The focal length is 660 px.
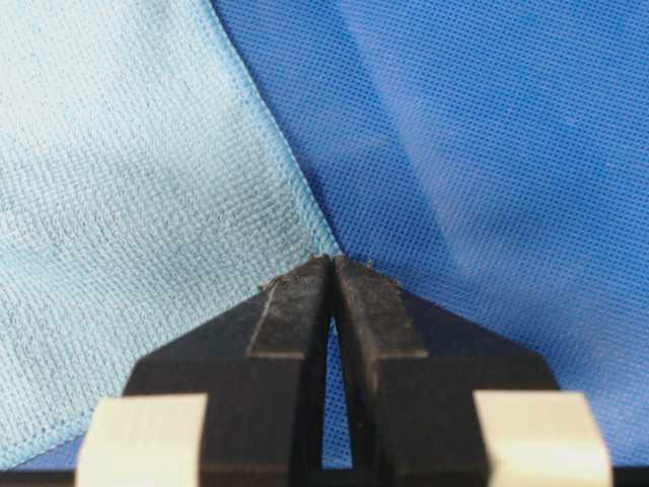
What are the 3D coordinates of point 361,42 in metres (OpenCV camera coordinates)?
(0.010, -0.051, 0.159)

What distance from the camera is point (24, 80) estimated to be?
156 millimetres

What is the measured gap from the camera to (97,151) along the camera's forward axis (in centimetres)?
16.9

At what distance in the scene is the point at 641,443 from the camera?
153 mm

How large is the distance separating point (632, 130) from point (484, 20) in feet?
0.146

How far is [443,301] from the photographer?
0.511 ft

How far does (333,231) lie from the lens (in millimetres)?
171

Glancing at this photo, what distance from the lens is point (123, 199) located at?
16.9cm

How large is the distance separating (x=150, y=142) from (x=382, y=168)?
2.38 inches

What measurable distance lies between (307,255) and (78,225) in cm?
5.9

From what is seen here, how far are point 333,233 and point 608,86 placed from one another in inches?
3.00

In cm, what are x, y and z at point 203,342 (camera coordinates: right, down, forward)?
(-1.6, 1.2, 9.2)

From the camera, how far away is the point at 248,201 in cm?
16.9

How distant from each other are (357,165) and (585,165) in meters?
0.055

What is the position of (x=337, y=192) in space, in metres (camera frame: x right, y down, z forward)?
(0.004, -0.015, 0.165)

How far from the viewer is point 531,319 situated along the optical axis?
0.155 m

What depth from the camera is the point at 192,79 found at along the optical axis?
15.6cm

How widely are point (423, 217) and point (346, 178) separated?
2.1cm
